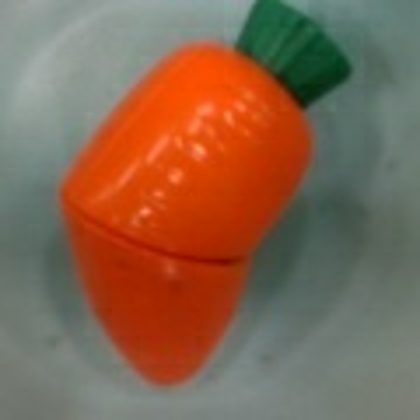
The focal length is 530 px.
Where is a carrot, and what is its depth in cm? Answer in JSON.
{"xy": [169, 204], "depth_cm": 7.9}
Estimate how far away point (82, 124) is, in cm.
11.1
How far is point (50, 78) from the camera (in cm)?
11.1
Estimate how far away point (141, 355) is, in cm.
9.8
